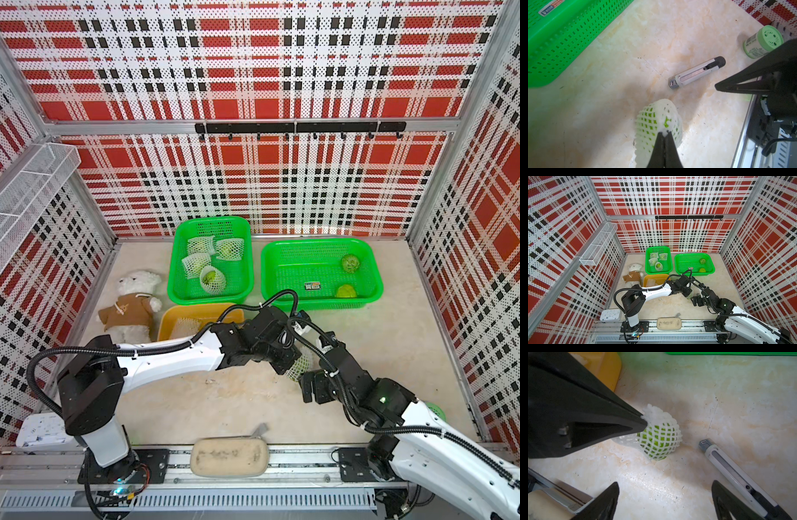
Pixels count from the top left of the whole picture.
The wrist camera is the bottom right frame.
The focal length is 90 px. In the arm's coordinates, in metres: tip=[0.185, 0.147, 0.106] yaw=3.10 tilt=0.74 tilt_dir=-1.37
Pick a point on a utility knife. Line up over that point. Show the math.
Utility knife: pixel (721, 459)
Spot straight below the gripper: (674, 474)
Gap right in the picture ≈ 0.086 m
Gap up in the picture ≈ 0.028 m
Picture right, in the arm's axes = (cos(yaw), sin(yaw)) = (cos(3.10), sin(3.10)) = (-0.999, 0.042)
Picture up, in the arm's axes = (-sin(yaw), cos(yaw)) = (-0.042, -0.999)
Move = gap right × picture right + gap up × picture up = 0.086 × (-0.999, 0.042) + 0.028 × (-0.042, -0.999) = (-0.087, -0.024) m
Target = tip + move = (0.185, 0.147) + (-0.087, -0.024) = (0.098, 0.123) m
Distance to move = √((-0.087)² + (-0.024)²) = 0.090 m
Lined up already (within 0.02 m)? 0.090 ≥ 0.02, so no
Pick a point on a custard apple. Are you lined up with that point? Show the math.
Custard apple: pixel (656, 427)
Spot straight below the gripper: (674, 474)
Gap right in the picture ≈ -0.015 m
Gap up in the picture ≈ 0.065 m
Picture right, in the arm's axes = (cos(yaw), sin(yaw)) = (cos(3.10), sin(3.10)) = (-0.999, 0.042)
Picture up, in the arm's axes = (-sin(yaw), cos(yaw)) = (-0.042, -0.999)
Move = gap right × picture right + gap up × picture up = -0.015 × (-0.999, 0.042) + 0.065 × (-0.042, -0.999) = (0.012, -0.066) m
Target = tip + move = (0.185, 0.147) + (0.012, -0.066) = (0.197, 0.081) m
Distance to move = √(0.012² + (-0.066)²) = 0.067 m
Lined up (within 0.02 m)? 0.067 ≥ 0.02, so no
